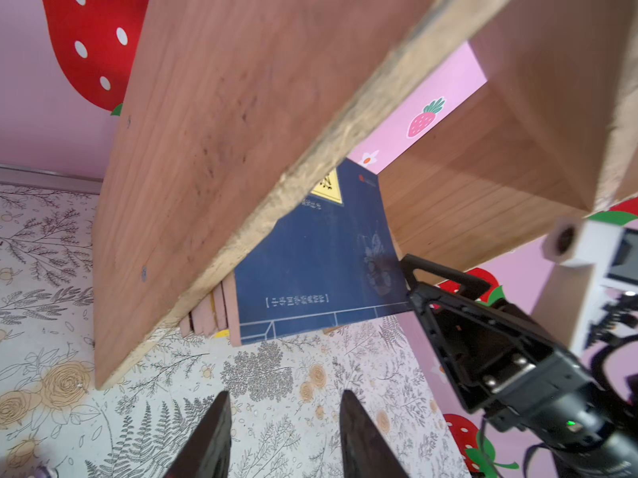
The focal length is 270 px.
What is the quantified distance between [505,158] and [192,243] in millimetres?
413

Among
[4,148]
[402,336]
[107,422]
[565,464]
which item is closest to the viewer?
[565,464]

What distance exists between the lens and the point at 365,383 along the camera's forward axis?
1.852 ft

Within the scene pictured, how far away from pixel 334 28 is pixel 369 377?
0.62m

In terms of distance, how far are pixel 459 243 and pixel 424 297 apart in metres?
0.25

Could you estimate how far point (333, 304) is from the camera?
168mm

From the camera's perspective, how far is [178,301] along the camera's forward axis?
12.3 cm

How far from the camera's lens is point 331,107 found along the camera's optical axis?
65 mm

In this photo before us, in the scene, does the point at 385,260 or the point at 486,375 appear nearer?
the point at 486,375

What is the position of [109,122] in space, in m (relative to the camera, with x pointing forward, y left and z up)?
(0.328, 0.276, 0.143)

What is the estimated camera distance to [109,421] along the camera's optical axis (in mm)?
253

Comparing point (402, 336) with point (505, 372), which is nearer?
point (505, 372)

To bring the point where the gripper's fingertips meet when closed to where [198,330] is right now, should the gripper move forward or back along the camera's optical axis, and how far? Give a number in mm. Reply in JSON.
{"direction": "forward", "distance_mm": 46}

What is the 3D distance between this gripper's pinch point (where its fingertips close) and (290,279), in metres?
0.07

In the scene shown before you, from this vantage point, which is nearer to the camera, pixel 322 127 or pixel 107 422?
pixel 322 127

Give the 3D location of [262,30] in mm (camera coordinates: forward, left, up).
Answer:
(85, 18, 61)

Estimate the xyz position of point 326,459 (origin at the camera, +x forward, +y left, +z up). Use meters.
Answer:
(0.416, -0.011, -0.329)

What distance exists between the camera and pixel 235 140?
0.302 feet

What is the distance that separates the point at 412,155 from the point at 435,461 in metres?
0.61

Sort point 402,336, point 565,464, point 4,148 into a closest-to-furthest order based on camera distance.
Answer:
point 565,464 → point 4,148 → point 402,336

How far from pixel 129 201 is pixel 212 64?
0.458ft

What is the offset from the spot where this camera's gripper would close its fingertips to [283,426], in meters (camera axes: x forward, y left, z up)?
(0.300, 0.043, -0.212)

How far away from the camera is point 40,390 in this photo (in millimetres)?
227

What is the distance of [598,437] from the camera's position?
202 millimetres

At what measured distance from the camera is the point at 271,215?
0.09 metres

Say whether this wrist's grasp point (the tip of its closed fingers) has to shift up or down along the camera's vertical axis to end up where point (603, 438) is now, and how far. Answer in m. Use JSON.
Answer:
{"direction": "down", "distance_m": 0.073}

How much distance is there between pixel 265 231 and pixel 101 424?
31.9 cm
